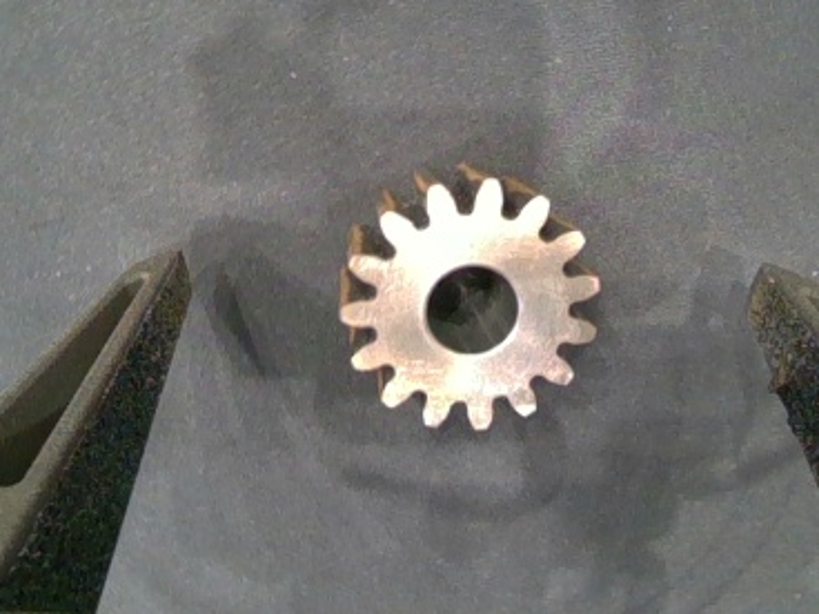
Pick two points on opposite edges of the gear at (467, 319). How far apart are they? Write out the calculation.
True size: about 3.8 cm
Edge pixels: (460, 402), (481, 174)
Size in the image = sqrt((481 - 460)^2 + (402 - 174)^2) = 229 px
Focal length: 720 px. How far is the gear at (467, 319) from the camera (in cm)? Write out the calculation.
Depth = focal length * true size / size in the image = 720 * 3.8 / 229 = 11.9 cm
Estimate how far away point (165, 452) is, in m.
0.146
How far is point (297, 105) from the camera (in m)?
0.127
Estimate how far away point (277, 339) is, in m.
0.140
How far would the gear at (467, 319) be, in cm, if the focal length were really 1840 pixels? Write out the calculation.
Depth = focal length * true size / size in the image = 1840 * 3.8 / 229 = 30.5 cm
